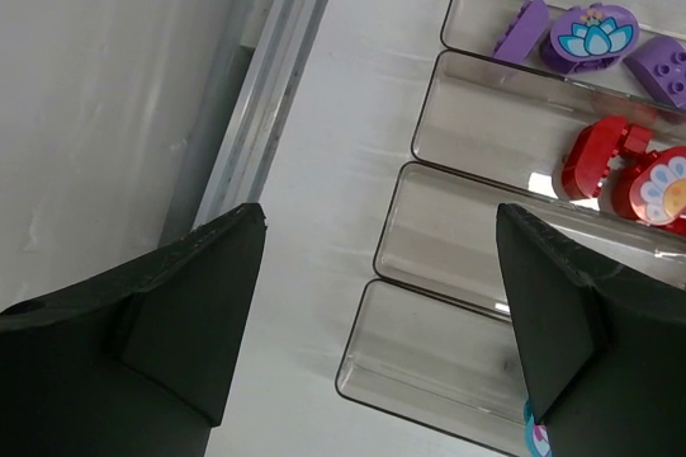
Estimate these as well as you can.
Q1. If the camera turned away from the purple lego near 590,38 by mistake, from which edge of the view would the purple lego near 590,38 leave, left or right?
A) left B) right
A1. B) right

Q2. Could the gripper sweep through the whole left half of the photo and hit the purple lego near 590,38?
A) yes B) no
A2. B) no

